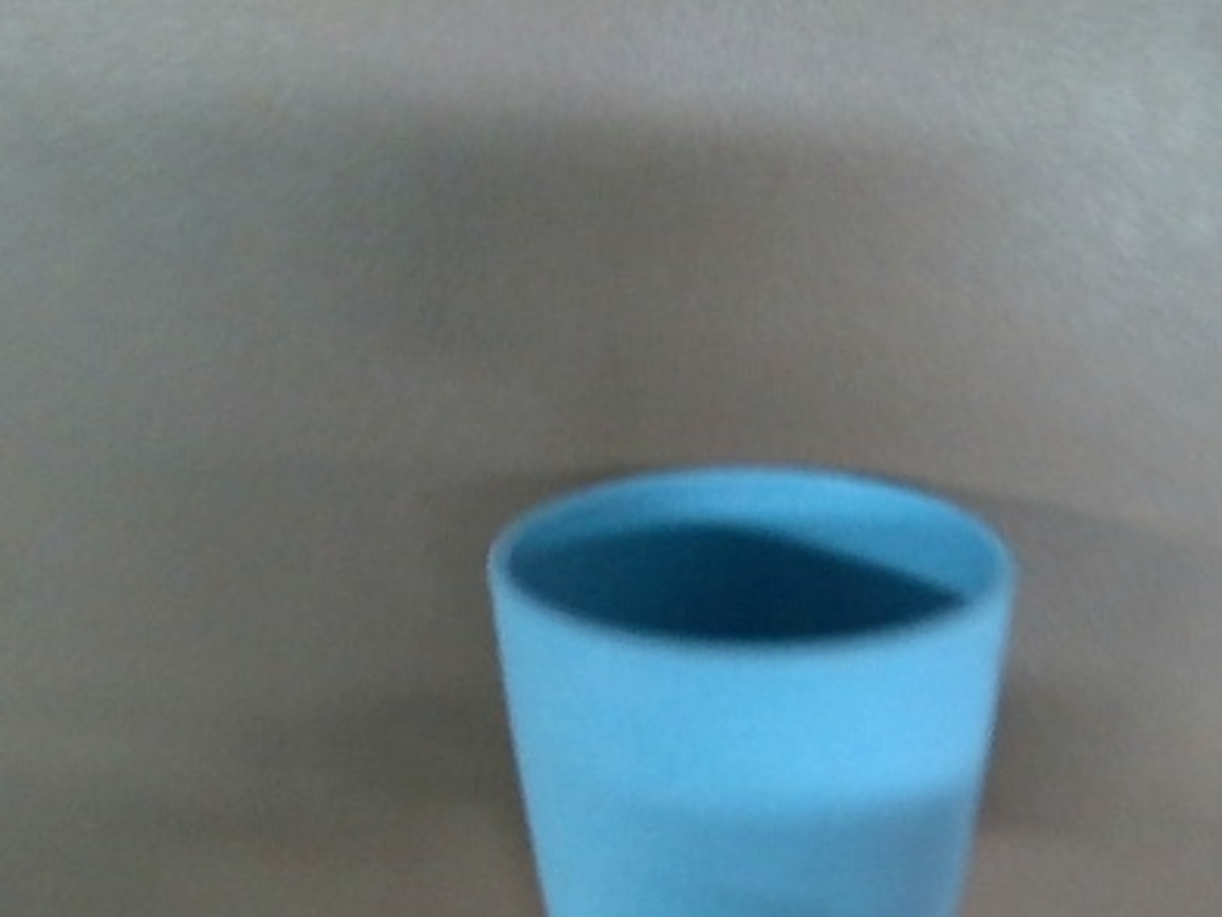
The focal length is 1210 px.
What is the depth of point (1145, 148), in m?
0.191
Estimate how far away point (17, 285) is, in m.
0.211
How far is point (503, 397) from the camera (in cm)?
21.2
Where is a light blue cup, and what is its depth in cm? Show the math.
Position in the image: (780, 906)
Edges: (531, 826), (971, 826)
Size in pixels = 971 - 531 = 440 px
Actual size ≈ 6.5 cm
Depth = focal length * actual size / size in pixels = 1210 * 6.5 / 440 = 17.9 cm
